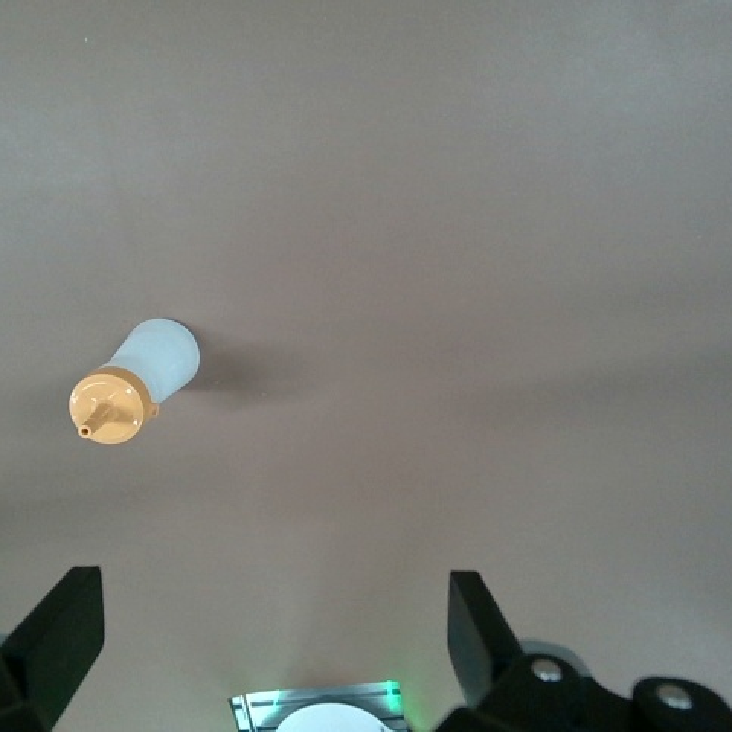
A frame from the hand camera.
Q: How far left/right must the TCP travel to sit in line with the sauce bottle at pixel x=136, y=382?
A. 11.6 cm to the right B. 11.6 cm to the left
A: B
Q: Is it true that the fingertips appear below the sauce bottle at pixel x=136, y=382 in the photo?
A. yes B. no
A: A
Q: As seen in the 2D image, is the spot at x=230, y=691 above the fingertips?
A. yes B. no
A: B
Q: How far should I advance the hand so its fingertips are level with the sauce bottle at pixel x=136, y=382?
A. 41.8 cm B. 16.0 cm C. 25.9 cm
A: C
